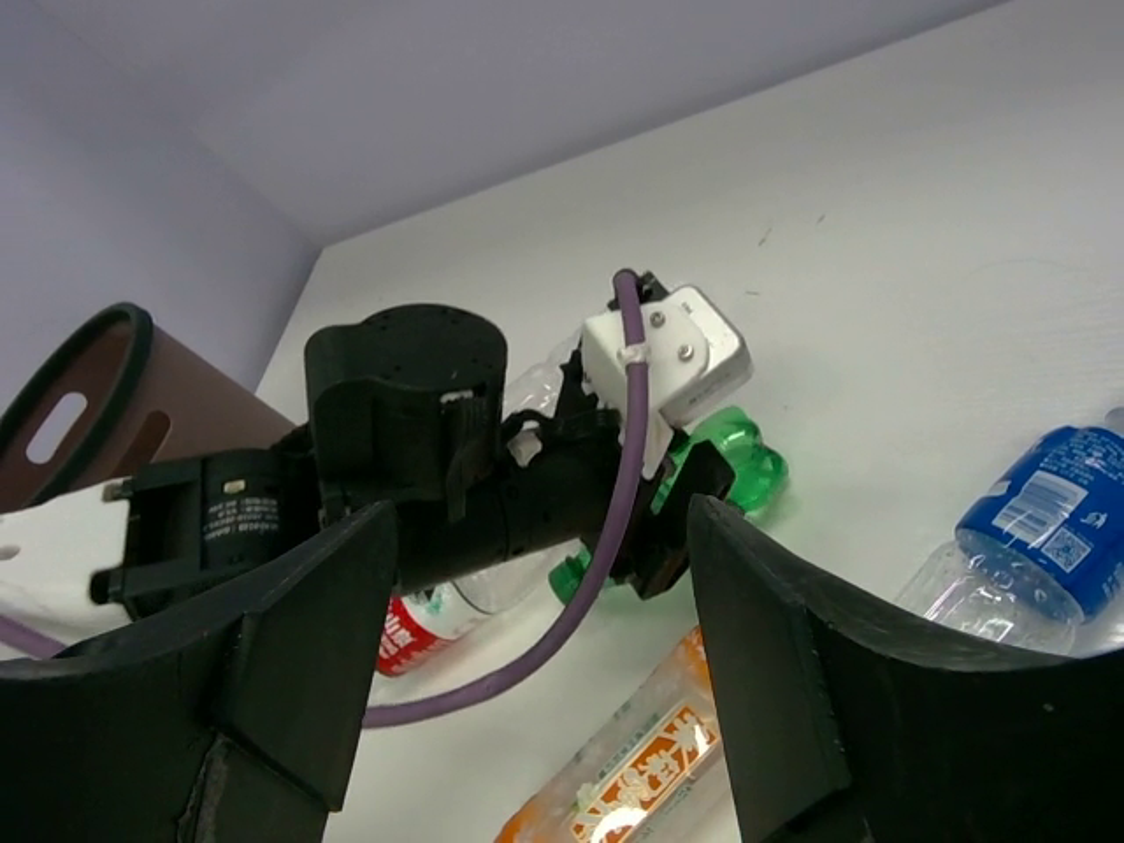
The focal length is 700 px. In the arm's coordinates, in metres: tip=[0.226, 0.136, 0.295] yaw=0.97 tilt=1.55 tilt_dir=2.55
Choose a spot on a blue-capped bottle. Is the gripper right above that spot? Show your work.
Blue-capped bottle: at (1031, 569)
Spot straight below the gripper: (859, 764)
Gap right in the image ~ 0.098 m
Gap up in the image ~ 0.051 m
Image right, in the arm's axes = (cos(yaw), sin(yaw)) = (cos(0.97), sin(0.97)) = (0.565, 0.825)
Image up, in the arm's axes = (-sin(yaw), cos(yaw)) = (-0.825, 0.565)
Move = gap right * image right + gap up * image up = 0.098 * (0.565, 0.825) + 0.051 * (-0.825, 0.565) = (0.013, 0.110) m
Target = tip + move = (0.226, 0.136) + (0.013, 0.110) = (0.239, 0.246) m
Length of the move = sqrt(0.013**2 + 0.110**2) = 0.111 m
Lined up (within 0.02 m)? 0.111 >= 0.02, so no
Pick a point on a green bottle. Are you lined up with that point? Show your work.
Green bottle: at (759, 466)
Spot straight below the gripper: (859, 764)
Gap right in the image ~ -0.007 m
Gap up in the image ~ 0.153 m
Image right, in the arm's axes = (cos(yaw), sin(yaw)) = (cos(0.97), sin(0.97)) = (0.565, 0.825)
Image up, in the arm's axes = (-sin(yaw), cos(yaw)) = (-0.825, 0.565)
Move = gap right * image right + gap up * image up = -0.007 * (0.565, 0.825) + 0.153 * (-0.825, 0.565) = (-0.130, 0.081) m
Target = tip + move = (0.226, 0.136) + (-0.130, 0.081) = (0.096, 0.217) m
Length of the move = sqrt((-0.130)**2 + 0.081**2) = 0.153 m
Lined up (within 0.02 m)? 0.153 >= 0.02, so no
